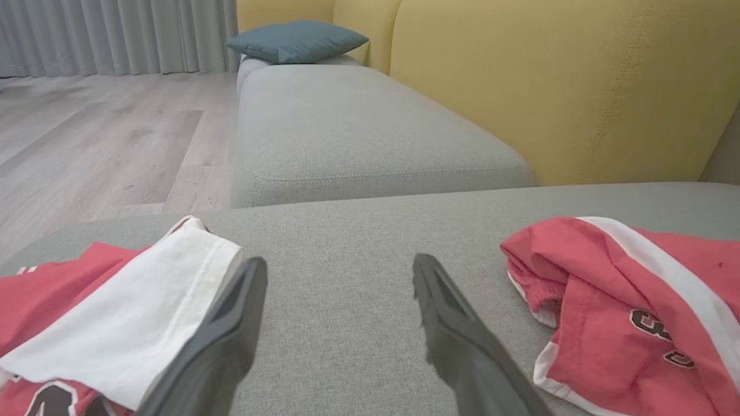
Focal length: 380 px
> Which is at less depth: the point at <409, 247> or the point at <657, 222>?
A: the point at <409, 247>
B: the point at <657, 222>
A
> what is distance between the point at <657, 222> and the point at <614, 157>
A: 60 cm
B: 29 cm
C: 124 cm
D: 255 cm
B
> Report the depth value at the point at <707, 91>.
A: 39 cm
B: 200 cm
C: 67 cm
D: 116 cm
C
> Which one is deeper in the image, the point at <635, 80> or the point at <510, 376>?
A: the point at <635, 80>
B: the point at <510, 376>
A
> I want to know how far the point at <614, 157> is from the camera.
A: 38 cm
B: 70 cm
B
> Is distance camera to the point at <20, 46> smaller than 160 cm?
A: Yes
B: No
B
